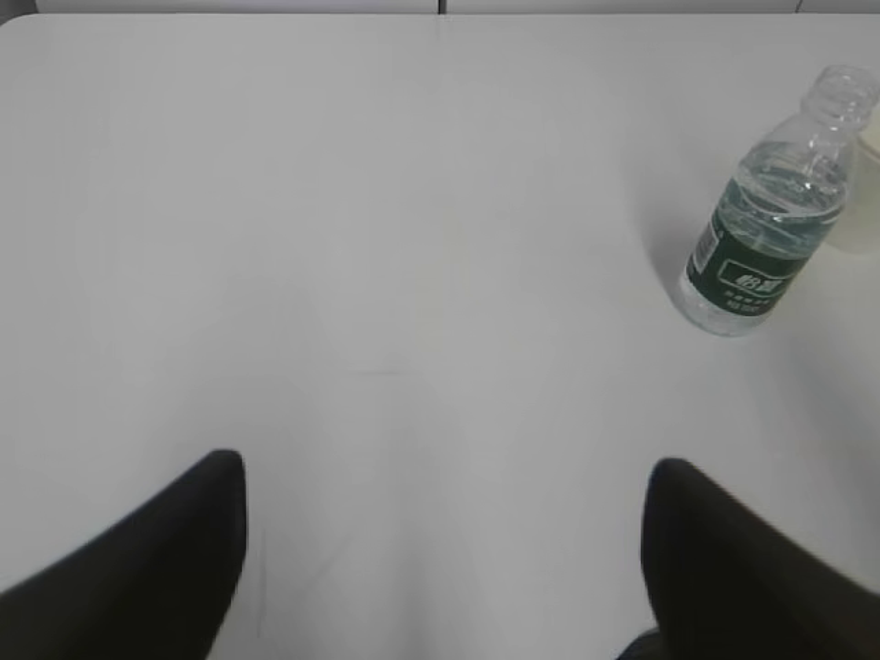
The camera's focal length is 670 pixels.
How big is the gap between the gripper tips and the bottle at x=784, y=198 in cm? Round it. Write numbers in words.
Answer:
Thirty centimetres
